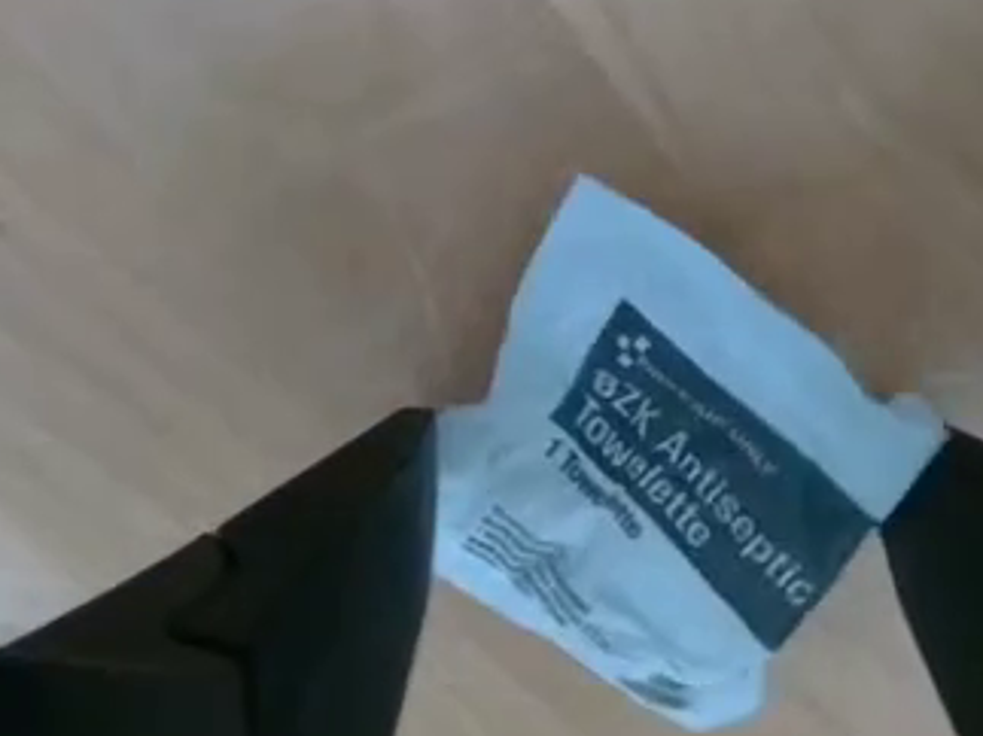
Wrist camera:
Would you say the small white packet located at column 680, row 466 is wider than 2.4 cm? Yep
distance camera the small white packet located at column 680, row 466 9.5 cm
